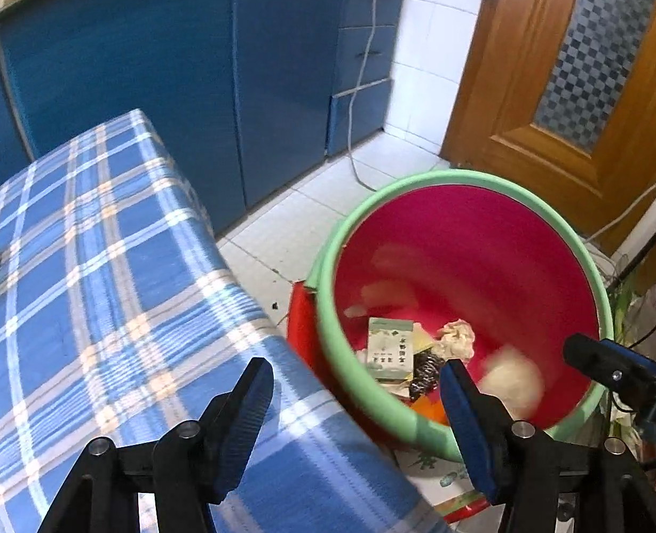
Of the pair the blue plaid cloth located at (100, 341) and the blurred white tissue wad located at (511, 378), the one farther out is the blurred white tissue wad.
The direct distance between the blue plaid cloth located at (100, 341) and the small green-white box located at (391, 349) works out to 12.5 inches.
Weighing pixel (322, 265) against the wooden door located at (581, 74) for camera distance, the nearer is pixel (322, 265).
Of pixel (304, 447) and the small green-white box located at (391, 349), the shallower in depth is pixel (304, 447).
